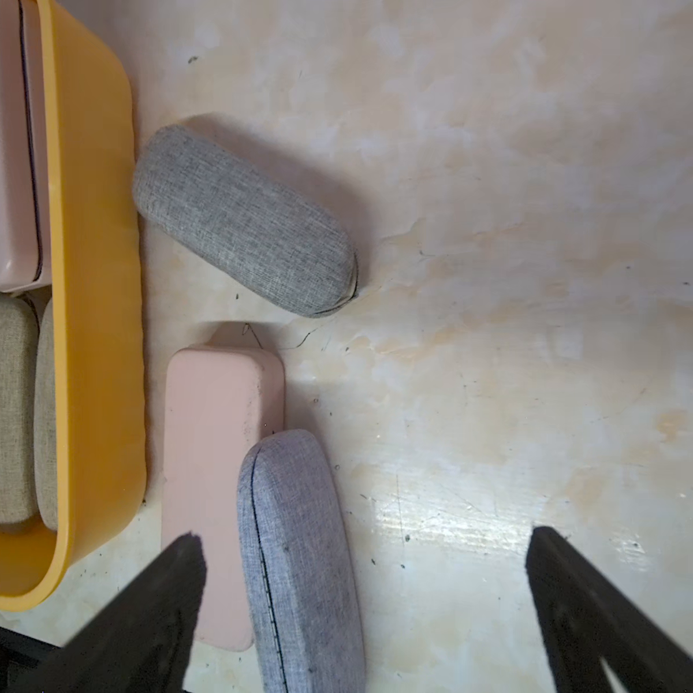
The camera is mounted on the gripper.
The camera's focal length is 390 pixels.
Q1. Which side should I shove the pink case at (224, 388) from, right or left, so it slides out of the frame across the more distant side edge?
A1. left

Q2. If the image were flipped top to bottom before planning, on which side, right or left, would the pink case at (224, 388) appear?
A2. left

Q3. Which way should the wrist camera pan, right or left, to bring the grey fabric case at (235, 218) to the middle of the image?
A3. left

